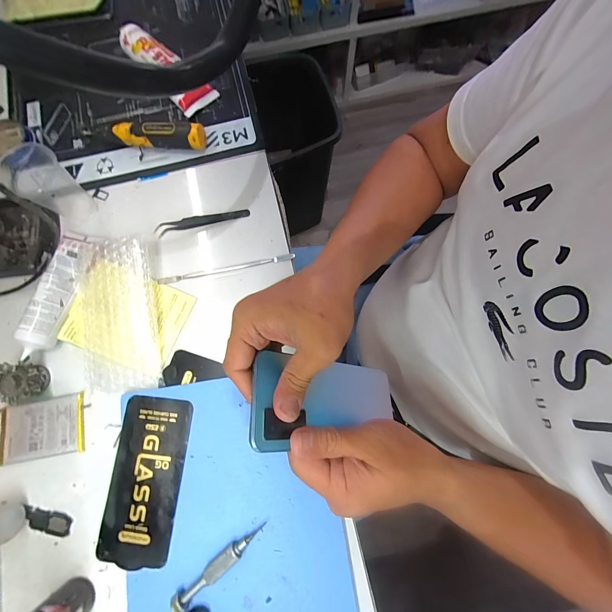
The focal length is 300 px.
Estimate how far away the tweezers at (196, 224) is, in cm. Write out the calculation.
Opposite edges: (154, 232), (248, 210)
True span parallel to the image plane ~ 12.2 cm
Span in pixels = sqrt((248 - 154)**2 + (232 - 210)**2) = 97 px
Distance from the camera = focal length * true span / span in pixels = 300 * 12.2 / 97 = 37.7 cm
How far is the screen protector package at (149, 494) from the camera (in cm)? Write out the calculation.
Opposite edges: (159, 397), (128, 571)
True span parallel to the image plane ~ 18.7 cm
Span in pixels = sqrt((159 - 128)**2 + (571 - 397)**2) = 177 px
Distance from the camera = focal length * true span / span in pixels = 300 * 18.7 / 177 = 31.7 cm
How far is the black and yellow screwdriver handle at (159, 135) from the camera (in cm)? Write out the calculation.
Opposite edges: (112, 133), (206, 135)
True span parallel to the image plane ~ 12.3 cm
Span in pixels = sqrt((206 - 112)**2 + (135 - 133)**2) = 94 px
Distance from the camera = focal length * true span / span in pixels = 300 * 12.3 / 94 = 39.3 cm
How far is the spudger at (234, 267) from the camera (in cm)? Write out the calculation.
Opposite edges: (158, 282), (294, 256)
True span parallel to the image plane ~ 17.1 cm
Span in pixels = sqrt((294 - 158)**2 + (282 - 256)**2) = 138 px
Distance from the camera = focal length * true span / span in pixels = 300 * 17.1 / 138 = 37.2 cm
